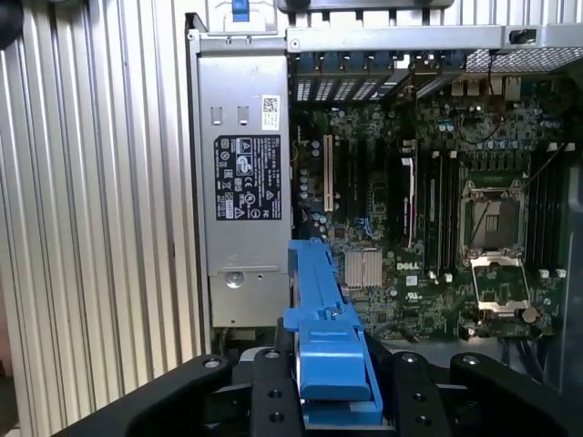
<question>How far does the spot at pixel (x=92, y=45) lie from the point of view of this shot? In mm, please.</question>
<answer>434 millimeters.</answer>
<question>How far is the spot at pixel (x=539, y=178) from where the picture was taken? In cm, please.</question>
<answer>Estimated at 42.7 centimeters.</answer>
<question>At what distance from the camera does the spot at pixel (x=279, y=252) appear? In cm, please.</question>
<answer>Its depth is about 28.5 centimeters.</answer>
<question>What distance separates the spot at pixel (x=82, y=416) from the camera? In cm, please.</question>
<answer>Close to 48.4 centimeters.</answer>
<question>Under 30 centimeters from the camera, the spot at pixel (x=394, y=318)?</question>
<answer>no</answer>
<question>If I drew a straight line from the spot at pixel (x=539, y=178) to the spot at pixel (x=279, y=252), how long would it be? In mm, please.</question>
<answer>Around 347 millimeters, point to point.</answer>
